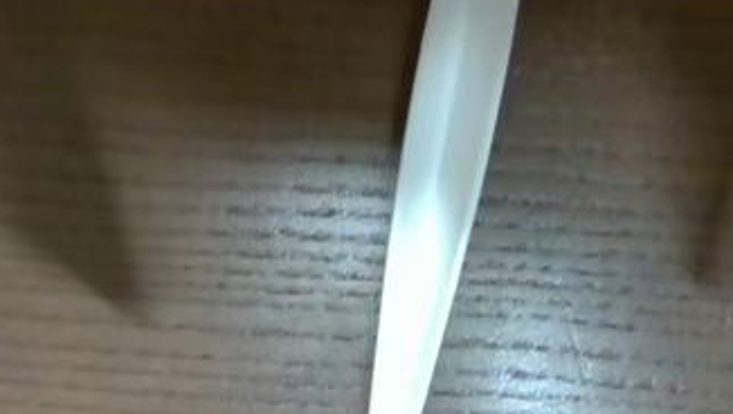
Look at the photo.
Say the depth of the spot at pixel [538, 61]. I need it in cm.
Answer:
roughly 9.8 cm
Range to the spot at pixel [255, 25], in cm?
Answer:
roughly 9.9 cm
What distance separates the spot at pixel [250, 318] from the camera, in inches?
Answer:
roughly 4.6 in
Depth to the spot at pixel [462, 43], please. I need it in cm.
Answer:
roughly 9.7 cm
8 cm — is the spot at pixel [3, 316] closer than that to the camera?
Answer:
no
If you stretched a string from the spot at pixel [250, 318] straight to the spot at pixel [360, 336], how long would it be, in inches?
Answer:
roughly 0.7 in
